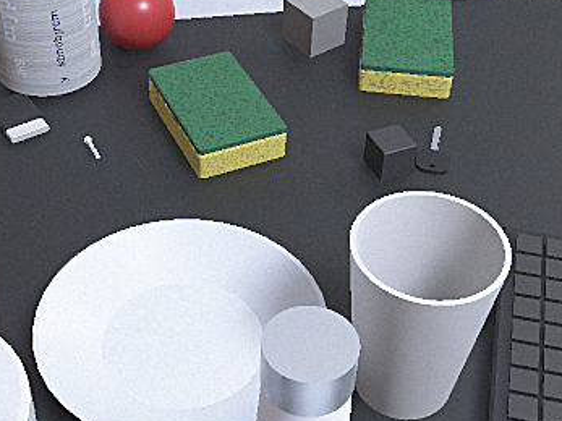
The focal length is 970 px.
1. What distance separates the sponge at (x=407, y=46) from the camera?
781 mm
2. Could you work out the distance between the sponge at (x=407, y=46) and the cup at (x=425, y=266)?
282 mm
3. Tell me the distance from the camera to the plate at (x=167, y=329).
587 mm
